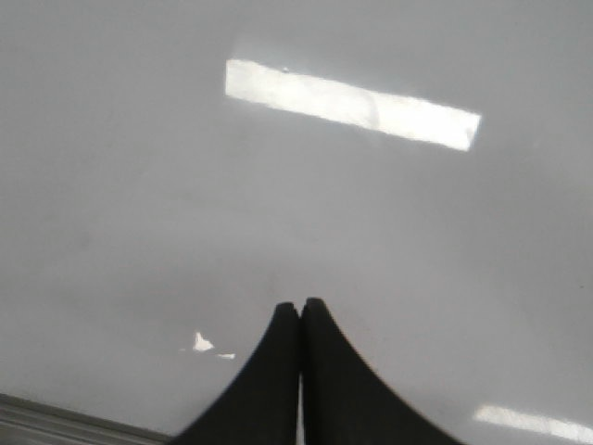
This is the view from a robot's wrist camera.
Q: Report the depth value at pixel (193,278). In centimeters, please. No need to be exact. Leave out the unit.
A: 18
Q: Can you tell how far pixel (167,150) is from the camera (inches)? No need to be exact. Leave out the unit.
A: 8
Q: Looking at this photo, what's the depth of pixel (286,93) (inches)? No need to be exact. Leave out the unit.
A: 8
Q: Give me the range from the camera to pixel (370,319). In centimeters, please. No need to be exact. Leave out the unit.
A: 18
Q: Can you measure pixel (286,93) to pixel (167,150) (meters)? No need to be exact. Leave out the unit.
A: 0.06
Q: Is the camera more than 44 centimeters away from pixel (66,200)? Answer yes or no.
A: no
